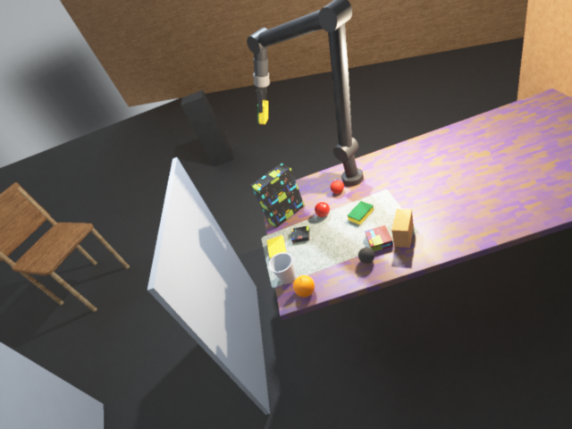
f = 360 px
Based on this photo, what's the distance between the box at <379, 238> and the cup at <281, 264>?
[A] 0.36 m
[B] 0.20 m
[C] 0.66 m
Answer: A
Now find how far the sponge at <360, 212> is from the point at <196, 384>.
[A] 0.33 m
[B] 1.26 m
[C] 0.64 m
Answer: B
does the sponge at <360, 212> exceed 0.97 m in distance from the camera
[A] No
[B] Yes
Answer: B
What's the depth of the point at <291, 234> in this frame?
[A] 2.38 m
[B] 0.87 m
[C] 0.53 m
[D] 1.44 m
Answer: D
